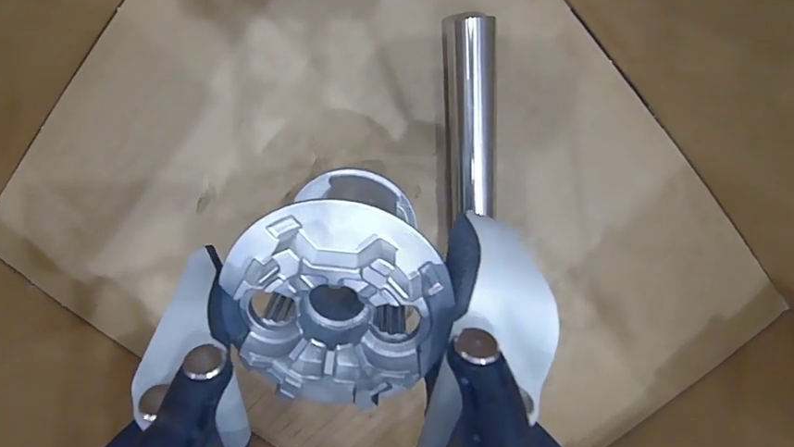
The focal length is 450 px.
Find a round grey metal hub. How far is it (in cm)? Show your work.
Pixel: (383, 318)
Opposite edges: (284, 207), (389, 393)
Size in pixels = sqrt((389 - 284)^2 + (393 - 207)^2) = 214 px
Actual size ≈ 5.1 cm
Depth = focal length * actual size / size in pixels = 450 * 5.1 / 214 = 10.7 cm
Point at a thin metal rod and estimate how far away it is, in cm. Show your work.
Pixel: (469, 36)
Opposite edges: (447, 117), (494, 117)
Size in pixels = 494 - 447 = 47 px
Actual size ≈ 1.7 cm
Depth = focal length * actual size / size in pixels = 450 * 1.7 / 47 = 16.3 cm
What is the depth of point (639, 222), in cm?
19.1
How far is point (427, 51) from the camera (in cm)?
17.1
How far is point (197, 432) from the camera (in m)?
0.079
